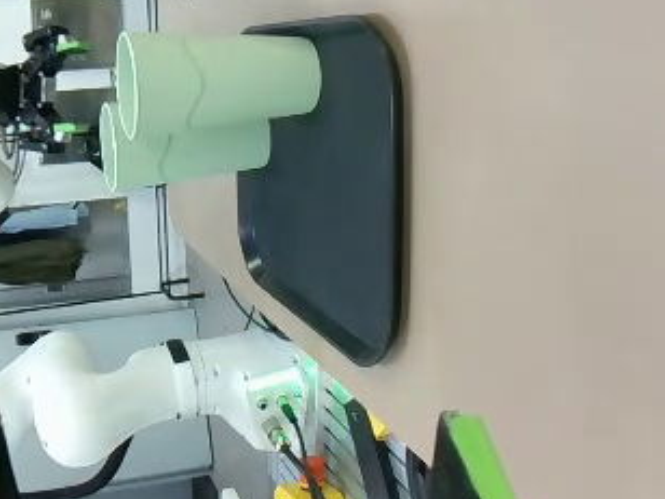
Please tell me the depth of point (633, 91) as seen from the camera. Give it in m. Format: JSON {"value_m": 0.337}
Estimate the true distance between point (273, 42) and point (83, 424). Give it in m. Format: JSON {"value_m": 0.576}
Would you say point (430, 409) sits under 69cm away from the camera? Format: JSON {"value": true}
